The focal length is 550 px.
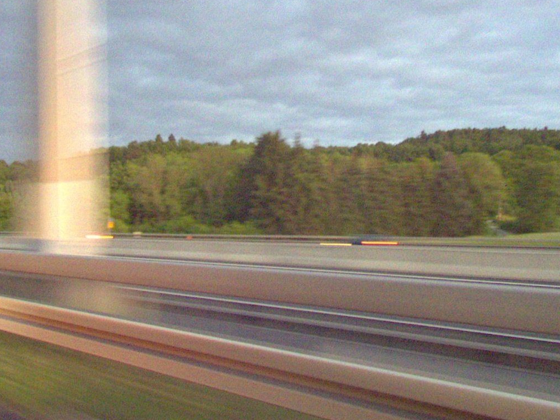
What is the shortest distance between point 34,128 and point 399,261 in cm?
1467

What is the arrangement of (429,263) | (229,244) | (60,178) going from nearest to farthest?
1. (60,178)
2. (429,263)
3. (229,244)

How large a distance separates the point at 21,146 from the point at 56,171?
77 cm

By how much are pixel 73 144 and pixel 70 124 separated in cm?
26

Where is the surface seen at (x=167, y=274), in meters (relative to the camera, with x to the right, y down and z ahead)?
(-1.71, 0.94, 8.28)

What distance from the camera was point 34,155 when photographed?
7676 millimetres

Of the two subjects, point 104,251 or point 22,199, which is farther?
point 104,251

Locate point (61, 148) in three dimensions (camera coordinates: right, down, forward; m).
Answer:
(-2.93, -0.80, 7.24)

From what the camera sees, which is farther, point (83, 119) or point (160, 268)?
point (160, 268)

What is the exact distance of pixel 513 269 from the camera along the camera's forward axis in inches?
688

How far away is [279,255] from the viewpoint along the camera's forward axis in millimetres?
23146

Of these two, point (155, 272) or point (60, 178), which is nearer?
point (60, 178)

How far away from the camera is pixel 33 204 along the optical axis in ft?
25.0

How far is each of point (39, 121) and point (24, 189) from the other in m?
0.97

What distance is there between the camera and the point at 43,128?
24.6 feet

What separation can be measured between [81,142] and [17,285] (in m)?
5.12

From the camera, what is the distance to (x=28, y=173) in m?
7.73

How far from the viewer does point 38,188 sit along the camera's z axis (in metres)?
7.58

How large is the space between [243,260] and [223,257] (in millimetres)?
1279

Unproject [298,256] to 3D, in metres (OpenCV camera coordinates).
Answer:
(0.70, 1.86, 22.54)

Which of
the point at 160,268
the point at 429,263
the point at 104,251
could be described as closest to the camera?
the point at 160,268

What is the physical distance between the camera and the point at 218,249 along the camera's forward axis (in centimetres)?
2539

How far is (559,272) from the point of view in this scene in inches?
656
